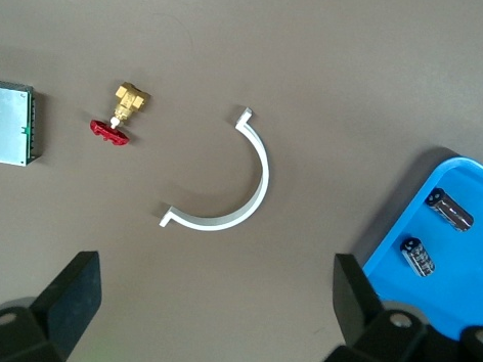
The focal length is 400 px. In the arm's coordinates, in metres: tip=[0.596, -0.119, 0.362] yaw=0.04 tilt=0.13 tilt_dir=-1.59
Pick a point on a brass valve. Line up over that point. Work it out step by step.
Brass valve: pixel (132, 99)
Going straight down, the gripper lands at: (235, 112)
Gap right in the picture ≈ -0.128 m
Gap up in the picture ≈ 0.023 m
Picture right, in the arm's axes = (cos(yaw), sin(yaw)) = (cos(0.04), sin(0.04)) = (0.999, 0.040)
Picture up, in the arm's axes = (-sin(yaw), cos(yaw)) = (-0.040, 0.999)
Move = gap right * picture right + gap up * picture up = -0.128 * (0.999, 0.040) + 0.023 * (-0.040, 0.999) = (-0.129, 0.018) m
Target = tip + move = (0.596, -0.119) + (-0.129, 0.018) = (0.467, -0.101) m
Distance to move = sqrt((-0.129)^2 + 0.018^2) = 0.130 m
Lined up before the move (within 0.02 m)? 0.130 >= 0.02, so no
